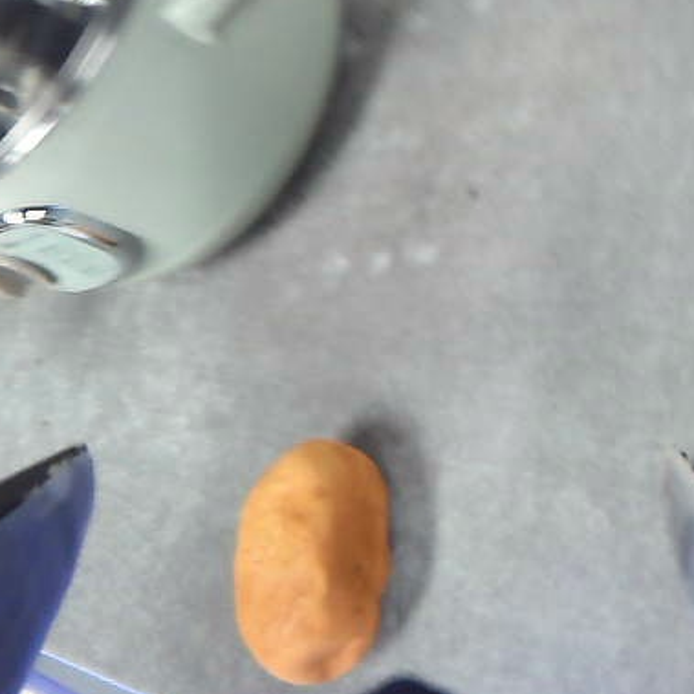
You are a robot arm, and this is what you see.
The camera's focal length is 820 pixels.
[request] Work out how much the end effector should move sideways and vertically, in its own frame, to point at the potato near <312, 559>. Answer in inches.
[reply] 1.2in left, 5.1in down.
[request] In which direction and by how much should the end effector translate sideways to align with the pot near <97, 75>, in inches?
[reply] 4.6in left.
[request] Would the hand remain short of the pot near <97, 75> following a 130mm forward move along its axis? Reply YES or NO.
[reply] YES.
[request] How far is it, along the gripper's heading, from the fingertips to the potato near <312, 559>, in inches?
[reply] About 5.6in.
